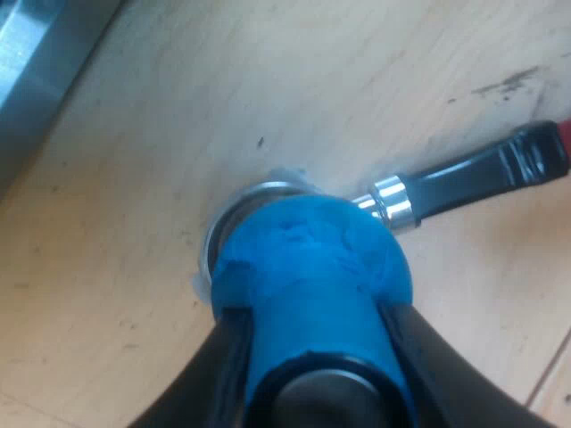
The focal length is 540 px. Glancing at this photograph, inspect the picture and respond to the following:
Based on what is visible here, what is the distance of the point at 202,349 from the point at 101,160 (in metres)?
0.159

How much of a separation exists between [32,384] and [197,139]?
0.127 m

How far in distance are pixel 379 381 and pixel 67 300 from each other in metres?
0.192

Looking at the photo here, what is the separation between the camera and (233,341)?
9.8cm

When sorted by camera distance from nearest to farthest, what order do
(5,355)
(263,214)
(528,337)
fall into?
(263,214) → (5,355) → (528,337)

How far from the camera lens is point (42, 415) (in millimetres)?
235

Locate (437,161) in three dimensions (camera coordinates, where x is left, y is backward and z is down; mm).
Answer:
(-68, -254, -31)

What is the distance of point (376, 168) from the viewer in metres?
0.250

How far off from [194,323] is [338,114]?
0.376 ft

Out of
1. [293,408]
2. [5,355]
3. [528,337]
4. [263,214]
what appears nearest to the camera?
[293,408]

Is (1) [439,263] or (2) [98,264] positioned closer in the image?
(2) [98,264]

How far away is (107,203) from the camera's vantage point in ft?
0.770

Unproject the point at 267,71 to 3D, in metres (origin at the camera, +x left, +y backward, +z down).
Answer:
(0.011, -0.241, -0.069)

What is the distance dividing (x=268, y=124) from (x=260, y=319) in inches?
6.30

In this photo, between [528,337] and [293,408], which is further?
[528,337]

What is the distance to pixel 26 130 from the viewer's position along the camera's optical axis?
0.210 m

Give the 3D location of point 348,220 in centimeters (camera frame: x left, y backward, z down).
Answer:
(-1.3, -12.5, -0.2)

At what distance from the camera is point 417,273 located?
255mm

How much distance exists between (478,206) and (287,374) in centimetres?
20.5

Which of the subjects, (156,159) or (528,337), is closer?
(156,159)

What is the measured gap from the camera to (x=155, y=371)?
24.0 cm

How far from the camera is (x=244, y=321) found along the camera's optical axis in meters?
0.104

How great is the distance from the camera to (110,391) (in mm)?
238
